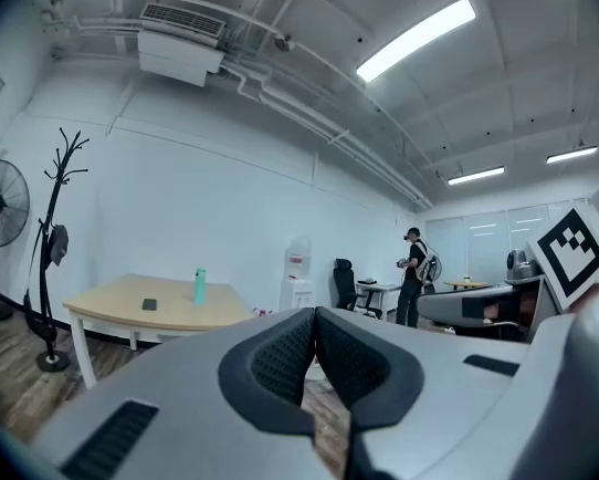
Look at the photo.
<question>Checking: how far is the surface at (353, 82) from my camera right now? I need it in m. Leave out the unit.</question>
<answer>1.53</answer>
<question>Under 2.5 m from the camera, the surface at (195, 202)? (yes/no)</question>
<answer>Yes</answer>
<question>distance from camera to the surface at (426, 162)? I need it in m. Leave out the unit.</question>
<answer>3.87</answer>
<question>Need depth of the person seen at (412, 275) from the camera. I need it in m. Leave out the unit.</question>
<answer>2.60</answer>
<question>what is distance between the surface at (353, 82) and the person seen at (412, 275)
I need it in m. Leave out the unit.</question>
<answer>3.16</answer>
